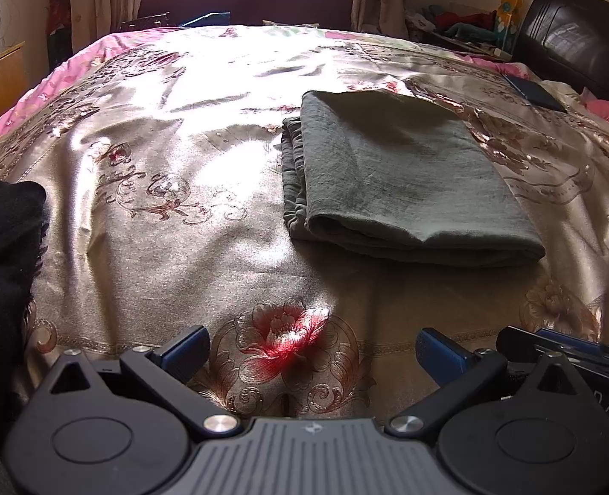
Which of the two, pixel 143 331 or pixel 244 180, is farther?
pixel 244 180

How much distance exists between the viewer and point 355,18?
5.360 ft

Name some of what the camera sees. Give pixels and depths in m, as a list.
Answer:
- grey-green pants [400, 171]: 0.248 m
- floral satin bedspread [161, 224]: 0.214 m

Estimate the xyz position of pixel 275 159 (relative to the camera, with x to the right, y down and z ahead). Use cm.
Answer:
(-2.8, -8.4, 29.4)

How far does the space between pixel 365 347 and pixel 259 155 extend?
0.668 ft

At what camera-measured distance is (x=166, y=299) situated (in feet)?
0.580

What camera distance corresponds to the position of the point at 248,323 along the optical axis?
6.90 inches

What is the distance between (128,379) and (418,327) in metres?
0.162

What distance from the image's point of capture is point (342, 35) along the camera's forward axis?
0.886 meters

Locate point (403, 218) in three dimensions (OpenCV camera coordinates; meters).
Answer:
(0.066, -0.020, 0.205)

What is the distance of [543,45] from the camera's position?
94.2 centimetres

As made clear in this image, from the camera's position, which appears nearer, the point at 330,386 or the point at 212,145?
the point at 330,386

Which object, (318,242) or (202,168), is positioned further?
(202,168)

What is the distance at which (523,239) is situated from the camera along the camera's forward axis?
19.5 cm

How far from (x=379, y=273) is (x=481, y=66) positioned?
1.025m

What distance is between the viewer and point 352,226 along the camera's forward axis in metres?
0.177

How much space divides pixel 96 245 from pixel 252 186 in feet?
0.435

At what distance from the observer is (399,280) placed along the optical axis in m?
0.203
